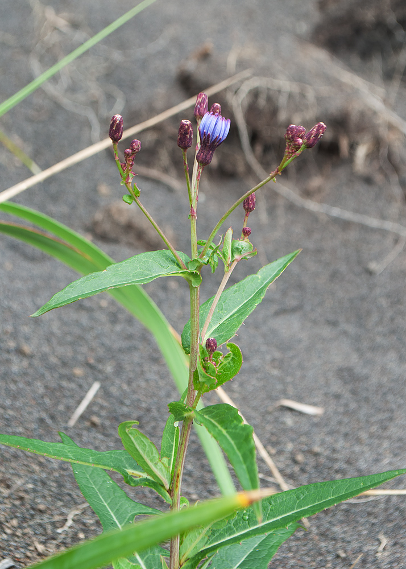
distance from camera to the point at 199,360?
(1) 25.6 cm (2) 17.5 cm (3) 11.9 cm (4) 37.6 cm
1
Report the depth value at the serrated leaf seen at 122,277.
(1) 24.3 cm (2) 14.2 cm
1
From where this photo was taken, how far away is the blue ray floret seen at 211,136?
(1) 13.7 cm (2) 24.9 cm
2
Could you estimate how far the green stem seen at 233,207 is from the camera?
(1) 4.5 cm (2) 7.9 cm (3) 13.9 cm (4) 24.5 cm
4
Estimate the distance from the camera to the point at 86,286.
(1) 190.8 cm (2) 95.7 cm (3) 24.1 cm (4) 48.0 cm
3
